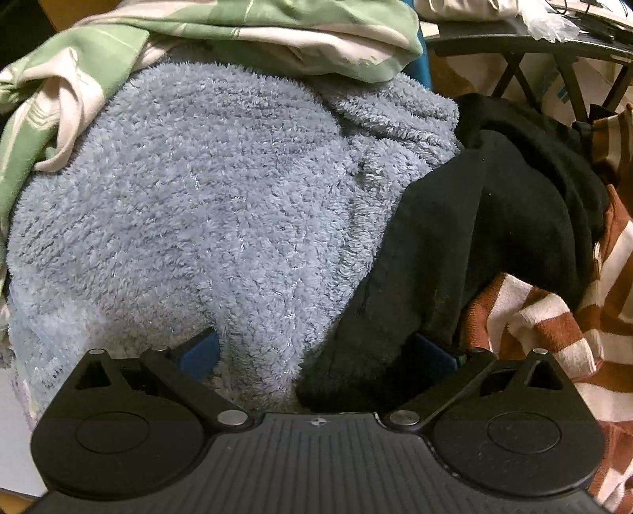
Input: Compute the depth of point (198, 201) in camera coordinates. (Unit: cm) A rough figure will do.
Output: 12 cm
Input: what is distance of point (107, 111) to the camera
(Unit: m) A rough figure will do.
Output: 0.10 m
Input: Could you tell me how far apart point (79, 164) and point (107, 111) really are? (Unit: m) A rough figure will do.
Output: 0.03 m
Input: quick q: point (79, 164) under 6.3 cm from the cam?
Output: no
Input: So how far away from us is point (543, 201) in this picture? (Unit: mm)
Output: 132 mm
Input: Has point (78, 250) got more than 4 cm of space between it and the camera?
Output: yes
